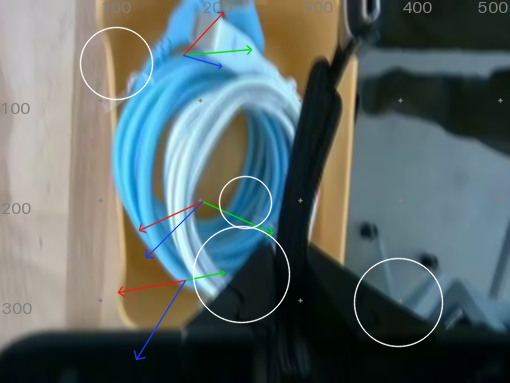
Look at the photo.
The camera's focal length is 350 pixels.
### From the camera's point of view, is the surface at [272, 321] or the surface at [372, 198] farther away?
The surface at [372, 198].

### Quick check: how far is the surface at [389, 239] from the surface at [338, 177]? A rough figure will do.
133cm.

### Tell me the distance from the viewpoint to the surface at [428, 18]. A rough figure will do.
72cm.

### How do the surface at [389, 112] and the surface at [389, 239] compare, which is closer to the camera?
The surface at [389, 112].

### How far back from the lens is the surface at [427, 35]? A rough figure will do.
75cm.

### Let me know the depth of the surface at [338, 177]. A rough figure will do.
23cm.

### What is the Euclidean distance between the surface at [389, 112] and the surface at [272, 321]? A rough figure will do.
119cm.

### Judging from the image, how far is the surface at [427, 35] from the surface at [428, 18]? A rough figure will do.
4cm.

